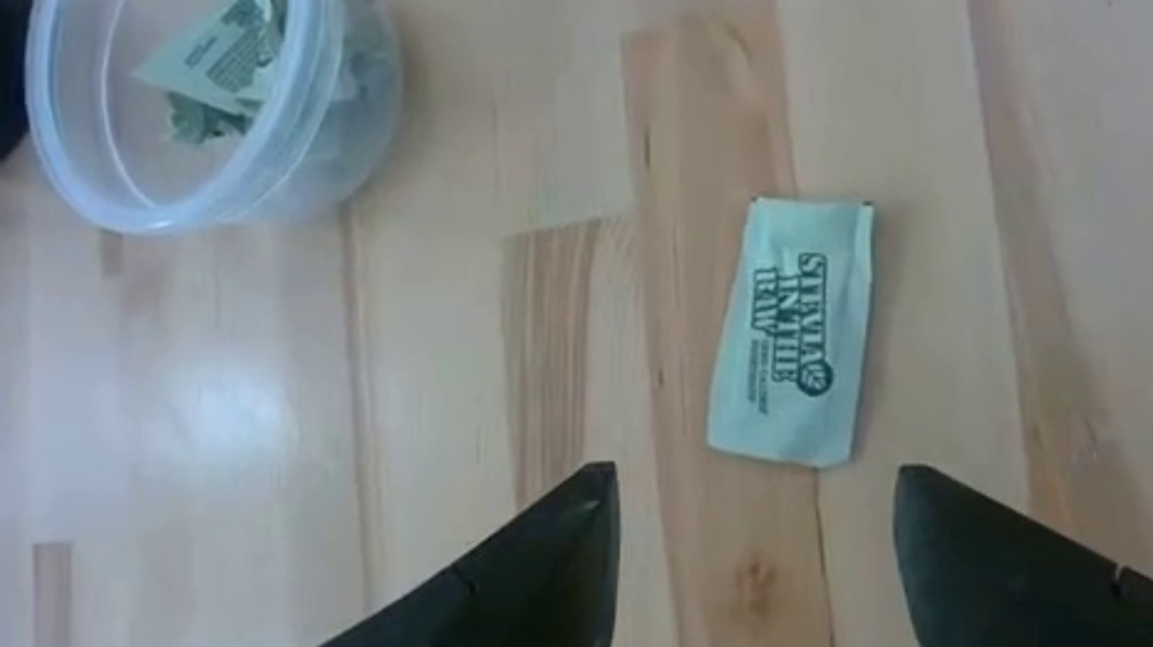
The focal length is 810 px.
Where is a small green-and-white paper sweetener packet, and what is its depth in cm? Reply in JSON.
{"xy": [792, 350], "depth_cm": 19.0}
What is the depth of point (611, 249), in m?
0.212
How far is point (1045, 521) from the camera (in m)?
0.169
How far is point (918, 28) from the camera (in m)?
0.184
